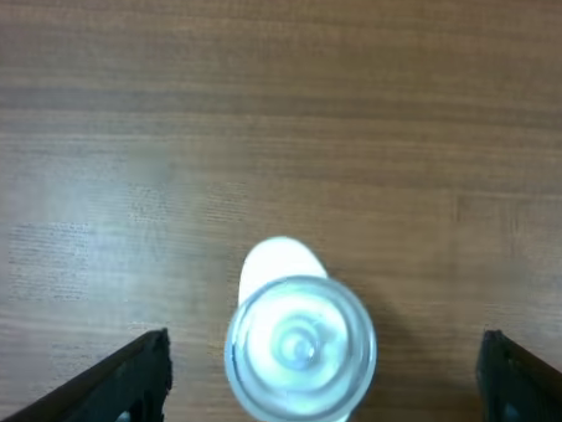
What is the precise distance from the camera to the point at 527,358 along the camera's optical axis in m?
0.072

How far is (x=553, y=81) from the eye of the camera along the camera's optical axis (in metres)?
0.248

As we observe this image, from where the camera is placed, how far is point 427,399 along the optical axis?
0.203 m

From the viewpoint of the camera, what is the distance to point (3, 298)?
0.225m

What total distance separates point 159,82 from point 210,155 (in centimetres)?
5.8

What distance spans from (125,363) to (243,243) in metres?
0.149

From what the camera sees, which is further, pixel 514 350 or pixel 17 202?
pixel 17 202

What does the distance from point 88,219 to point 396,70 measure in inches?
8.05

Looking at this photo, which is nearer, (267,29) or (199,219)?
(199,219)

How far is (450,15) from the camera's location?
26.3 centimetres

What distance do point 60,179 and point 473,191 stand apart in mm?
239

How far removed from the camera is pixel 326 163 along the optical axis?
238mm

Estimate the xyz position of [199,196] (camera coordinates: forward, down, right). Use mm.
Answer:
(235, -8, -46)

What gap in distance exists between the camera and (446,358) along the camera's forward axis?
0.208 meters

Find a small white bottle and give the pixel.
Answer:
[299, 348]

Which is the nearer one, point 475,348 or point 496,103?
point 475,348

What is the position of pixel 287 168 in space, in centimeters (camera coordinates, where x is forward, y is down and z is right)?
(23.8, -2.5, 0.4)

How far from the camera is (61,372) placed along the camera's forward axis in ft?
0.702
